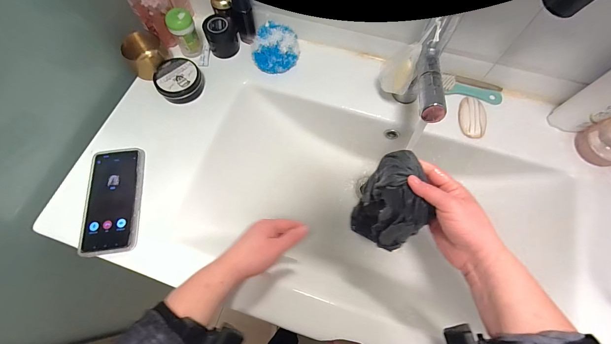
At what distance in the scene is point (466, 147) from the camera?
513 mm

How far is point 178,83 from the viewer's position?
50.7 centimetres

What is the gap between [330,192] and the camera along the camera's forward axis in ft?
2.096

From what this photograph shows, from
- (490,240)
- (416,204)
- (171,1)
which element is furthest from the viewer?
(171,1)

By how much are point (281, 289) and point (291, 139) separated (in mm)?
322

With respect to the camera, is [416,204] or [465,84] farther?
[465,84]

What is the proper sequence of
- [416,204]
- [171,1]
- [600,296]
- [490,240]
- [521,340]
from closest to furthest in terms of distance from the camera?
[521,340] < [490,240] < [416,204] < [600,296] < [171,1]

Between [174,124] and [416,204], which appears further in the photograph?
[174,124]

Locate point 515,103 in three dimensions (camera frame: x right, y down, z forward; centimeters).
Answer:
(39.7, -12.9, 53.0)

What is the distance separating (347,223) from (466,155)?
0.266 metres

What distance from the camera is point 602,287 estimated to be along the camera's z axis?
16.30 inches

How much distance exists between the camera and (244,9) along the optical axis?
0.518m

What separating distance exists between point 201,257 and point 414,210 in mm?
338

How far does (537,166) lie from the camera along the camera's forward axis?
50.1 cm

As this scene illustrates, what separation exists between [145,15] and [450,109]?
589 mm

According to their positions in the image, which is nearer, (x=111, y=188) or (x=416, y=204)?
(x=416, y=204)

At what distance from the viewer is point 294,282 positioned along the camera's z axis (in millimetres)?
429

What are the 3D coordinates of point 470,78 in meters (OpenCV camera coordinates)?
(0.320, -0.182, 0.543)

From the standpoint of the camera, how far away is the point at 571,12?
325mm

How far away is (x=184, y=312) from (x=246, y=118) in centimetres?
36.6

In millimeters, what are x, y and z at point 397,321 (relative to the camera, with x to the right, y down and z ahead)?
(127, 206, 386)

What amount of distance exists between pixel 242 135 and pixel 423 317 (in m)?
0.442

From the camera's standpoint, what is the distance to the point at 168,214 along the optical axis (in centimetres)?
44.6
